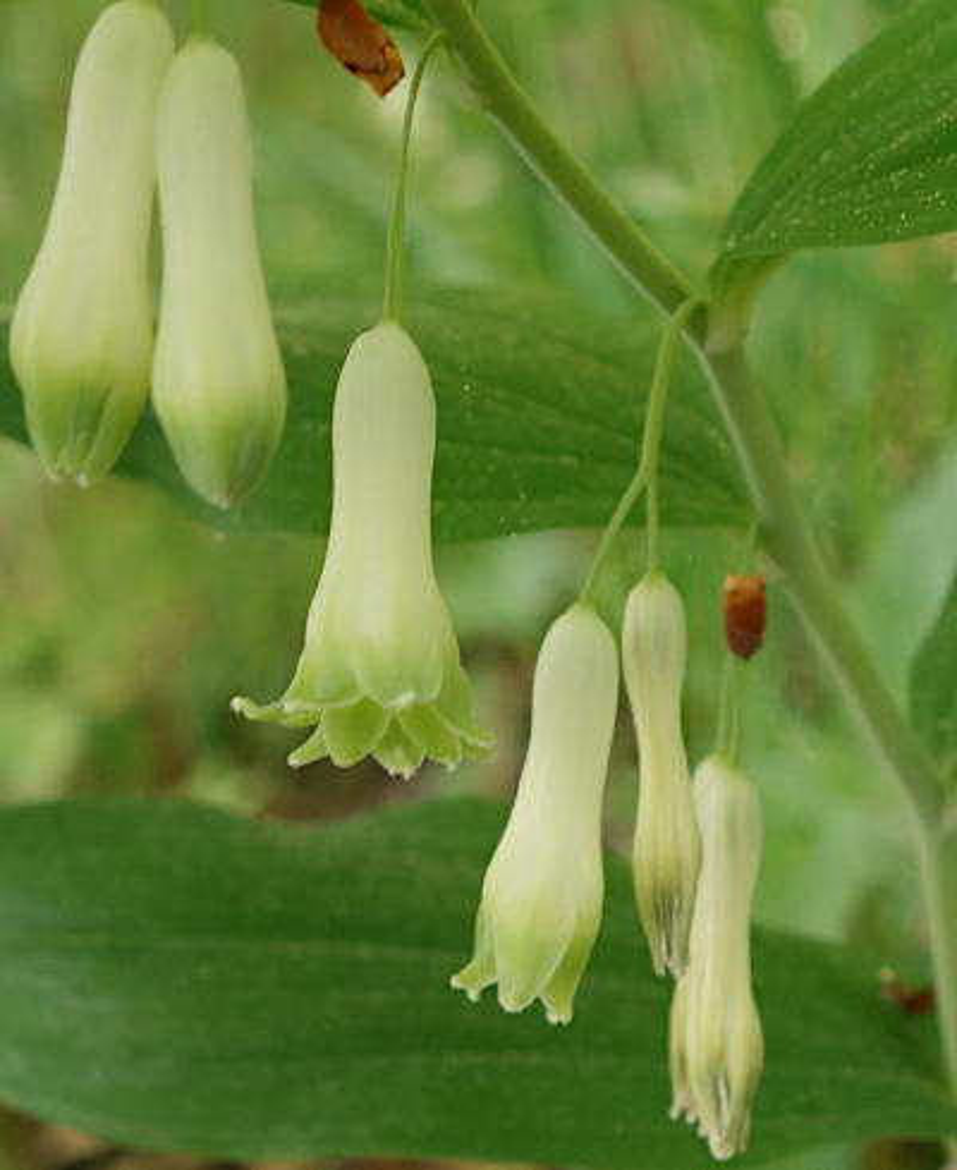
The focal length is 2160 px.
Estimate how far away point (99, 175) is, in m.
0.091
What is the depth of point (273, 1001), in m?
0.133
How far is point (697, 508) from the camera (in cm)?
12.7
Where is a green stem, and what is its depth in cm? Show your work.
Position in the image: (647, 448)
Edges: (589, 599), (690, 297)
Apparent size = sqrt((690 - 589)^2 + (599 - 297)^2) = 318 px
True size: about 1.5 cm
Distance = focal length * true size / apparent size = 2160 * 1.5 / 318 = 10.2 cm
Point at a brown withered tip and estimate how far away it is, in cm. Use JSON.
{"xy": [745, 613], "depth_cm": 11.3}
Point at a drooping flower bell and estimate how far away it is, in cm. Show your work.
Position in the image: (211, 285)
Edges: (197, 37), (226, 506)
Apparent size = sqrt((226 - 197)^2 + (506 - 37)^2) = 470 px
True size: about 1.9 cm
Distance = focal length * true size / apparent size = 2160 * 1.9 / 470 = 8.7 cm
